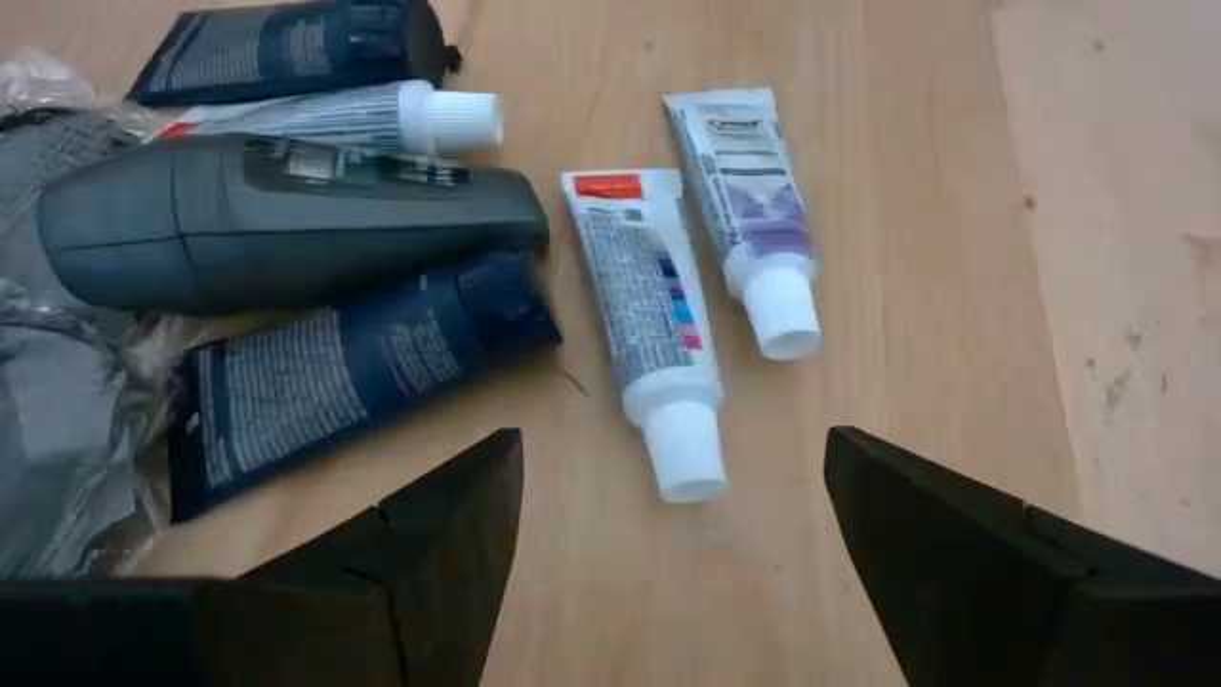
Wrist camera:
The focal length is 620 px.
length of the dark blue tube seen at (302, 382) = 9.8 cm
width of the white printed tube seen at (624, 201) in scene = 2.5 cm
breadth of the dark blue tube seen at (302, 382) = 3.2 cm
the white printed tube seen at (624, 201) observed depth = 18.0 cm
